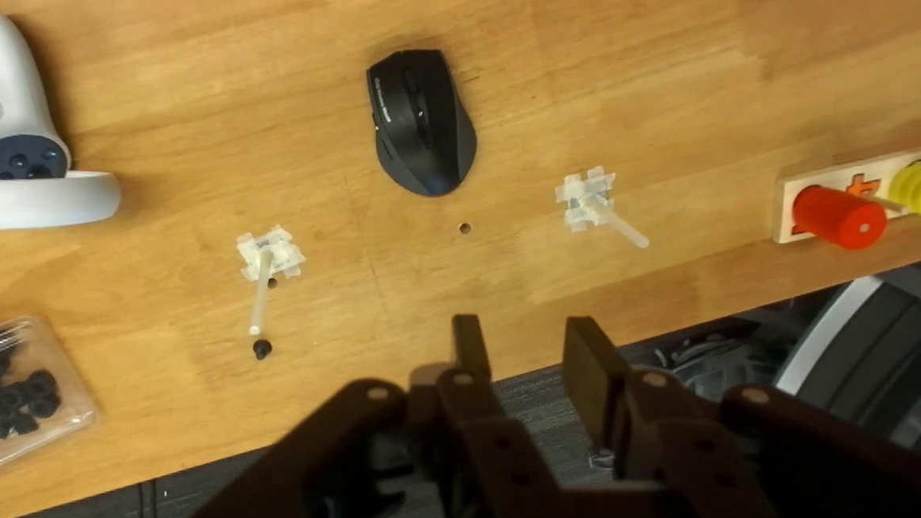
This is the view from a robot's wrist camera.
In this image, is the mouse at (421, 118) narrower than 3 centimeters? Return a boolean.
False
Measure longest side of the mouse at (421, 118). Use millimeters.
~102 millimeters.
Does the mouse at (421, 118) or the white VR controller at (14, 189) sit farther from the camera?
The mouse.
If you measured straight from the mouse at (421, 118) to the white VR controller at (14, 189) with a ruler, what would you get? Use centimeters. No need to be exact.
~24 centimeters.
